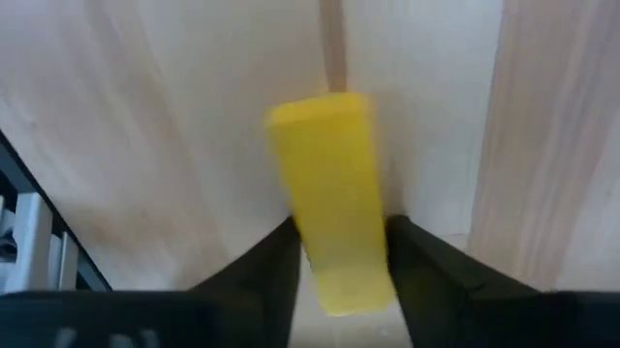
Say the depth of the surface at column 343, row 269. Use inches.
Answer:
3.8
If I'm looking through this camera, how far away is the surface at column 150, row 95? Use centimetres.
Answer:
7.4
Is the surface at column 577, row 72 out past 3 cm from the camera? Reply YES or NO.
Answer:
YES
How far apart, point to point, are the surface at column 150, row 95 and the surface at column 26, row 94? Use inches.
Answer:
1.1
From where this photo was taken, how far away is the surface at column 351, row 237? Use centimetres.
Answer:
9.0
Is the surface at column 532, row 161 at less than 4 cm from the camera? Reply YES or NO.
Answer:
NO
